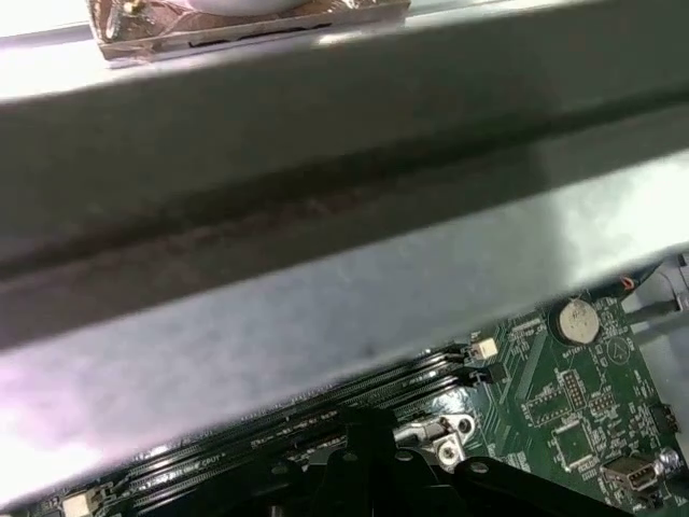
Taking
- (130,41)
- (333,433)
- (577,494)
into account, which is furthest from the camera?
(130,41)

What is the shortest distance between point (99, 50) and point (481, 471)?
0.228 metres

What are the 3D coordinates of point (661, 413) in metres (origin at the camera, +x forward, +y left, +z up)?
(0.192, -0.145, -0.068)

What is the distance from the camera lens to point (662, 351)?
218 mm

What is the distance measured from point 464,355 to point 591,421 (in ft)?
0.235

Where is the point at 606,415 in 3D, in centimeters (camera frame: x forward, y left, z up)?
(19.0, -11.9, -6.8)

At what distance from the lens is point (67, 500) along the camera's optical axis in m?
0.131

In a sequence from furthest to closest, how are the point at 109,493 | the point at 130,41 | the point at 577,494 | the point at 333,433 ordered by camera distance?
the point at 130,41 → the point at 333,433 → the point at 109,493 → the point at 577,494

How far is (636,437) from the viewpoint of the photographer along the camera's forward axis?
0.627 ft

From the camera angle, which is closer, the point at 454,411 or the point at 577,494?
the point at 577,494

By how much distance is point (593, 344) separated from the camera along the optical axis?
0.642 feet

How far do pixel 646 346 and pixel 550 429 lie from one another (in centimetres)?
8.0

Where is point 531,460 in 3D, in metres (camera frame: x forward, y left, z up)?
(0.180, -0.080, -0.083)

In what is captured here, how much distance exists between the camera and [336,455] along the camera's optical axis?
11.0cm

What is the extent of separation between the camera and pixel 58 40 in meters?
0.193

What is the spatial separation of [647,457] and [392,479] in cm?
15.4

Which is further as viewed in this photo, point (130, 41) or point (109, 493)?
point (130, 41)

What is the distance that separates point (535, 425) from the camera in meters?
0.183

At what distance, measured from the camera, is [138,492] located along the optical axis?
0.149 meters

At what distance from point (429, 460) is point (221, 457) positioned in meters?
0.085

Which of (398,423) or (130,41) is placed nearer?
(398,423)

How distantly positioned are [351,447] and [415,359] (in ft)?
0.219

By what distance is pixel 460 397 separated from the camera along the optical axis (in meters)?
0.179
